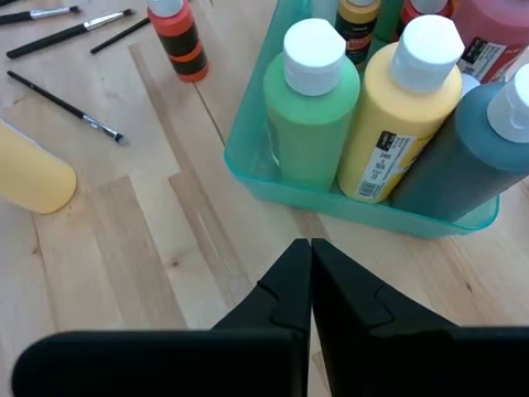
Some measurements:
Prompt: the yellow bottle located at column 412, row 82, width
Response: 4.5 cm

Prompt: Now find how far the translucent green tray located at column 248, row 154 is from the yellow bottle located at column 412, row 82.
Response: 16.1 cm

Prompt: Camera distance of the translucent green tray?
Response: 29.7 cm

